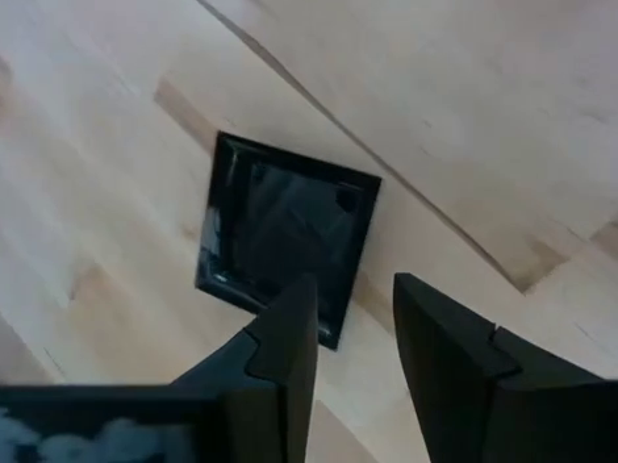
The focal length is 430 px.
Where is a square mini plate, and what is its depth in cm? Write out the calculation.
Position in the image: (287, 240)
Edge pixels: (202, 221), (359, 262)
Apparent size = √((359 − 202)² + (262 − 221)²) = 162 px
True size ≈ 6.2 cm
Depth = focal length × true size / apparent size = 430 × 6.2 / 162 = 16.5 cm
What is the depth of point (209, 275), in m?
0.170
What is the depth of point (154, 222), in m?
0.192
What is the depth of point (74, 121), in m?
0.201
